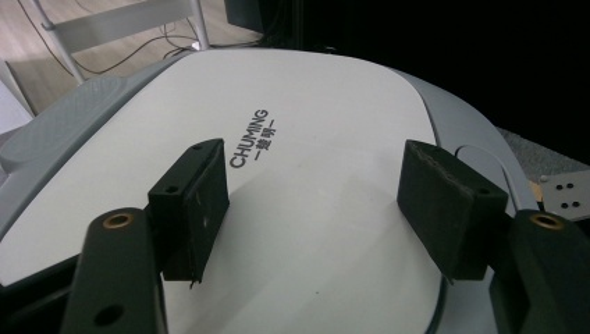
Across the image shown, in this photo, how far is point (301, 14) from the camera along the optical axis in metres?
1.556

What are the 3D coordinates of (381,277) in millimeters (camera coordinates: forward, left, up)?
(100, -29, -37)

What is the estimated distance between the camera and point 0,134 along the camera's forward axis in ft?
4.580

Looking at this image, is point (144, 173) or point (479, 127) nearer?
point (144, 173)

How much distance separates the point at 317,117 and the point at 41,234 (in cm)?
11.8

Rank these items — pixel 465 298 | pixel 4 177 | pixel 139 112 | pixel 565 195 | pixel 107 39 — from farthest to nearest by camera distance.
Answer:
pixel 107 39
pixel 565 195
pixel 139 112
pixel 4 177
pixel 465 298

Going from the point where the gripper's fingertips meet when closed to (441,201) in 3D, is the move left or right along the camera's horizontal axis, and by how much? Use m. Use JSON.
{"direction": "right", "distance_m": 0.032}

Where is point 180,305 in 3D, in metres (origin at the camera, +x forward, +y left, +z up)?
(0.076, 0.029, -0.035)

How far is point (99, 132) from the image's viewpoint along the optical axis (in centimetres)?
14.2

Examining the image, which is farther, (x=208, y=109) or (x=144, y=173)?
(x=208, y=109)

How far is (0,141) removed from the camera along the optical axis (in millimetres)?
1415

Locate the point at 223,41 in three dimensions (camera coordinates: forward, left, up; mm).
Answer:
(2134, 508, 895)

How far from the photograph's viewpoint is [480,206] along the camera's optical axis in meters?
0.065

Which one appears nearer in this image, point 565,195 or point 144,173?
point 144,173

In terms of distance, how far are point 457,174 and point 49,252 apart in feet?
0.356

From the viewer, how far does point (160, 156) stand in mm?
116

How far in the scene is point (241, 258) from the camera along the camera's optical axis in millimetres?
84

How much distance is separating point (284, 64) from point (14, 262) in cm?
15.2

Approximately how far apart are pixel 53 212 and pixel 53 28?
1.806 m

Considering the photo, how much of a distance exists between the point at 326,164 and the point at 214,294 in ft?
0.241

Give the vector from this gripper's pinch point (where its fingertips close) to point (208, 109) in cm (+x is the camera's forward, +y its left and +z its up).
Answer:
(4.7, 4.9, 2.5)

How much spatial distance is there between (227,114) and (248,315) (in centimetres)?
9.4

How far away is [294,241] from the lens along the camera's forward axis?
0.088 m

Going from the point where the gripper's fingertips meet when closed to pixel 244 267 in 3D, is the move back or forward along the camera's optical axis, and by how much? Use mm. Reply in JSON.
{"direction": "back", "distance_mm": 25}

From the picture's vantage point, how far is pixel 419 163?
0.085 metres

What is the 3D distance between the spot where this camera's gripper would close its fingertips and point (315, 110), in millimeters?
53

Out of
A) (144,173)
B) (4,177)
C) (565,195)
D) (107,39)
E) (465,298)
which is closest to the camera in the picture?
(465,298)
